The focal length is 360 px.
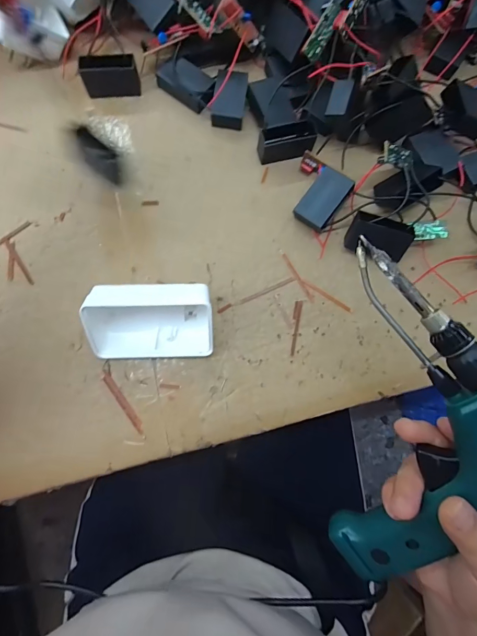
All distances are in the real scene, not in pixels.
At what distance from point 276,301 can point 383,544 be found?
18.5cm

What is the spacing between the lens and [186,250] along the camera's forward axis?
0.31 m

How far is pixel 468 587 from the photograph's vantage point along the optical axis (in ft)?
0.72

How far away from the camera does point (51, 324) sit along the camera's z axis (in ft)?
0.96

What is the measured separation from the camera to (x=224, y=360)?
294mm

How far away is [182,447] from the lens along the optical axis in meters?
0.28

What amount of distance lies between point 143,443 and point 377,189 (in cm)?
28.8

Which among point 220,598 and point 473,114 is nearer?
point 220,598

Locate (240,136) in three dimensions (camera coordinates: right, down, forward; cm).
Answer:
(0.2, -16.9, 32.1)

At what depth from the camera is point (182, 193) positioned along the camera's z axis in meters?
0.31

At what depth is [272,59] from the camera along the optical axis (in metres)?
0.31

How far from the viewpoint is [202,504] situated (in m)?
0.48

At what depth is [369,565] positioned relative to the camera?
25.7 cm

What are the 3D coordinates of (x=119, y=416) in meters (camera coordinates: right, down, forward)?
(-0.093, 0.076, 0.283)

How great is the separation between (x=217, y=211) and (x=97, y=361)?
0.531ft

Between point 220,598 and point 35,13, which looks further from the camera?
point 35,13

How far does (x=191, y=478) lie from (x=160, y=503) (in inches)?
1.83

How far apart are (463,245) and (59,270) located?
13.77 inches

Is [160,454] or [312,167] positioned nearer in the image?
[160,454]

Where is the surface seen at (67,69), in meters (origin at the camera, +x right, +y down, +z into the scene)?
(-0.157, -0.228, 0.312)

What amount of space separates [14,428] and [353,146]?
1.236 ft
